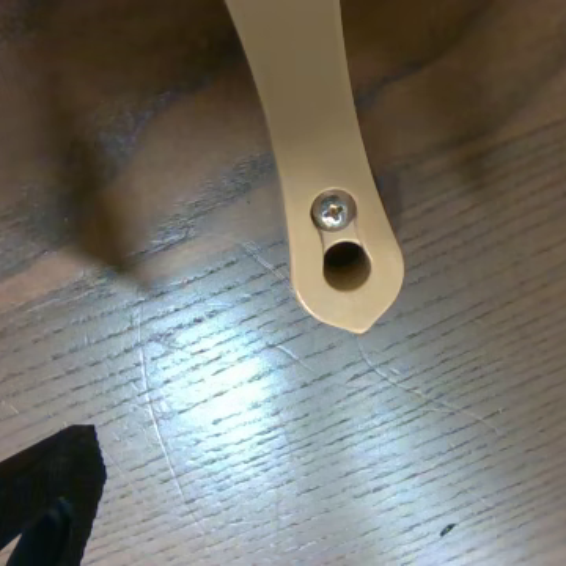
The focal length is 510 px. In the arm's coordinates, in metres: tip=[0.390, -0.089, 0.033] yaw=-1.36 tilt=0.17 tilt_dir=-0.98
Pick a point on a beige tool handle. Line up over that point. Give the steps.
Beige tool handle: pixel (348, 268)
Going straight down, the gripper lands at: (315, 354)
Offset right in the picture ≈ 0.006 m
Offset up in the picture ≈ 0.028 m
Picture right, in the arm's axes = (cos(yaw), sin(yaw)) = (cos(-1.36), sin(-1.36)) = (0.209, -0.978)
Picture up, in the arm's axes = (-sin(yaw), cos(yaw)) = (0.978, 0.209)
Move = offset right × picture right + offset up × picture up = 0.006 × (0.209, -0.978) + 0.028 × (0.978, 0.209) = (0.029, 0.000) m
Goal = tip + move = (0.390, -0.089) + (0.029, 0.000) = (0.419, -0.089) m
Length of the move = √(0.029² + 0.000²) = 0.029 m
Lined up to begin with (within 0.02 m)? 0.029 ≥ 0.02, so no
